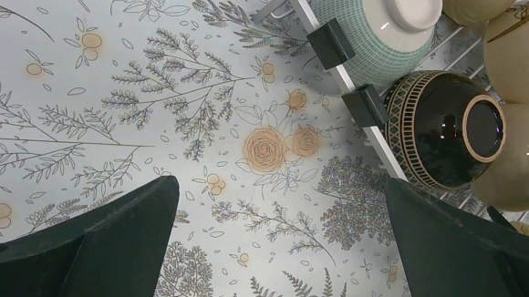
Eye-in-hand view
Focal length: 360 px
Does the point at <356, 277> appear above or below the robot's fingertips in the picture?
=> In the picture, the point at <356, 277> is below the robot's fingertips.
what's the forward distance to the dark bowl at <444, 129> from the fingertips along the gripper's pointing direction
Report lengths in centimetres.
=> Roughly 9.9 cm.
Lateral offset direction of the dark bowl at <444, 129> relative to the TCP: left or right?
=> Pretty sure it's right.
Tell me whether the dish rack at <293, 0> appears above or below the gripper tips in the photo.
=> In the photo, the dish rack at <293, 0> is above the gripper tips.
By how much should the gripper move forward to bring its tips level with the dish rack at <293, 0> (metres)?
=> Roughly 0.161 m.
